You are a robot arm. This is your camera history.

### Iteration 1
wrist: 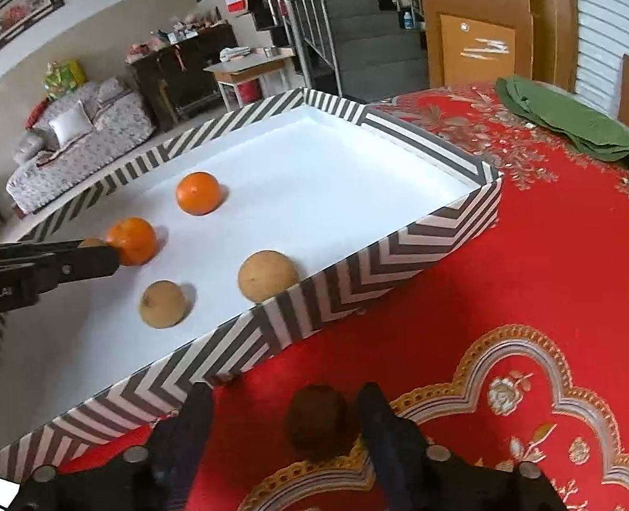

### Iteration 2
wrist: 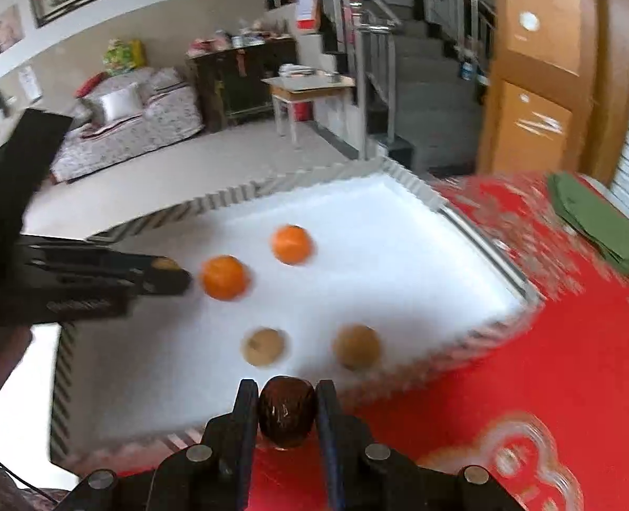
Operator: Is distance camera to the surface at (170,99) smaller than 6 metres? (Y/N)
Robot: Y
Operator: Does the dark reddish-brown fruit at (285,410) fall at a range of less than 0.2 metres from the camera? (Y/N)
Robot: Y
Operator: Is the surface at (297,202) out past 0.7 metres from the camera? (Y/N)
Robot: N
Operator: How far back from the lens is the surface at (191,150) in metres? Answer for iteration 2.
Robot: 2.663 metres
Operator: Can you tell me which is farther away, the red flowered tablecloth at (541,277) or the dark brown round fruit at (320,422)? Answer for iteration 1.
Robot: the red flowered tablecloth
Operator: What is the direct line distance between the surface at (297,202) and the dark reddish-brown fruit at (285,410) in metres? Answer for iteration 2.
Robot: 0.257 metres
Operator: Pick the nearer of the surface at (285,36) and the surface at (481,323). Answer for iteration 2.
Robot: the surface at (481,323)
